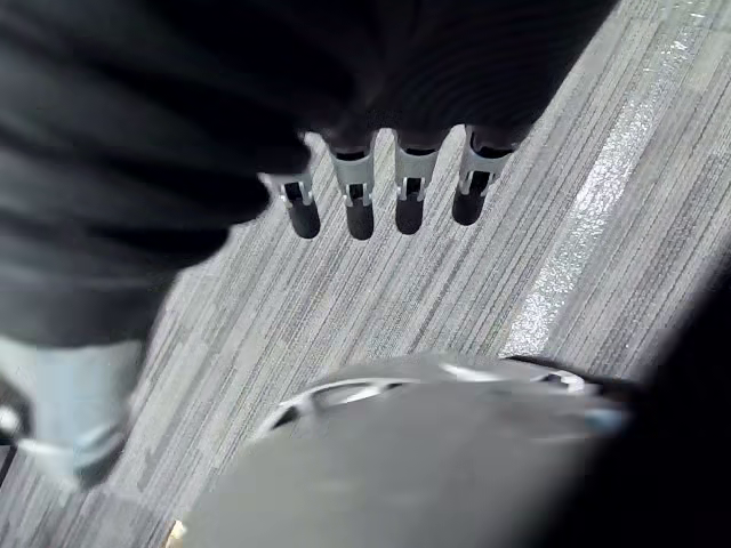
1. What depth does the camera see point x=452, y=504 at, in mm?
115
2. Is point x=586, y=303 more in the foreground than point x=515, y=138?
No.
3. So how far away from us is point x=200, y=313 in this picture, in mm?
741
4. Point x=581, y=225: less than 200 millimetres from camera?
No.
5. I need to know if point x=232, y=270 is closer than 2000 millimetres to the camera.
Yes.
6. Depth estimate for point x=444, y=61, please. Answer in mm.
65
7. distance from point x=444, y=61 to point x=581, y=225, in mm?
558
